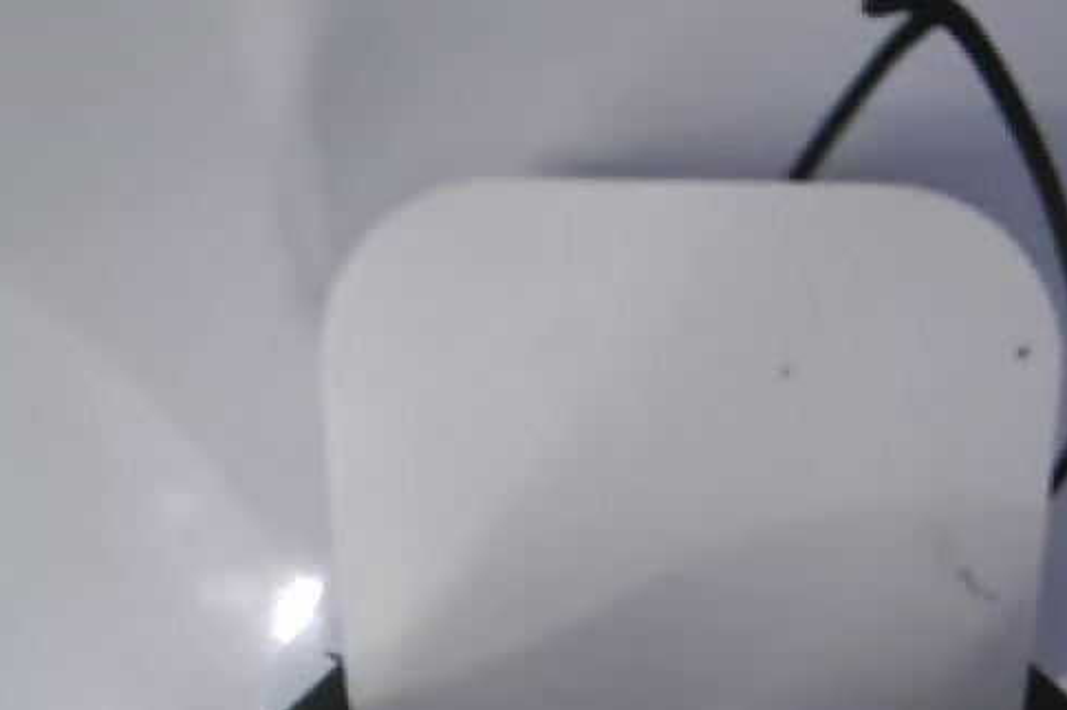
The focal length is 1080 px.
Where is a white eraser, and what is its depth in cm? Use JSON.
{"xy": [684, 554], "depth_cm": 9.7}
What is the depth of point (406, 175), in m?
0.121
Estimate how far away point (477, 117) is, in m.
0.118
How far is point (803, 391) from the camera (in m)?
0.094
